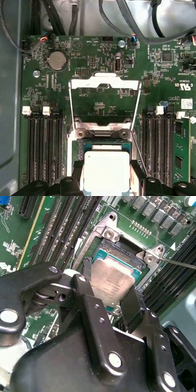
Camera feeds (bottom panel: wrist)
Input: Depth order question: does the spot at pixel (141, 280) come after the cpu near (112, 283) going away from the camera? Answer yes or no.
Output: yes
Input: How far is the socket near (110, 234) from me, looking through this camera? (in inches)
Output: approx. 5.8 inches
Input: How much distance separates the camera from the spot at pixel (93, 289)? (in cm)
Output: approx. 14.8 centimeters
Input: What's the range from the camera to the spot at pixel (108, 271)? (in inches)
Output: approx. 5.5 inches
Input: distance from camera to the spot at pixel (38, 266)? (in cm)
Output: approx. 9.7 centimeters
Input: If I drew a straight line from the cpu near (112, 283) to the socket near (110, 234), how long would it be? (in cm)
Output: approx. 4.4 centimeters
